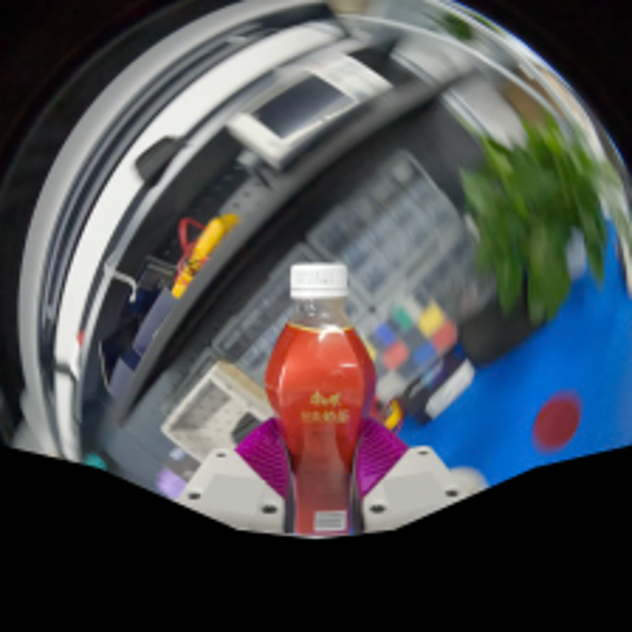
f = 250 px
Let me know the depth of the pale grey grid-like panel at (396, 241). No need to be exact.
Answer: 442 millimeters
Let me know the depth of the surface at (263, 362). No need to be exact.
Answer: 501 millimeters
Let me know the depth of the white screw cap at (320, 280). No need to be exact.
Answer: 100 millimeters
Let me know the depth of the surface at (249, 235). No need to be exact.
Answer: 303 millimeters
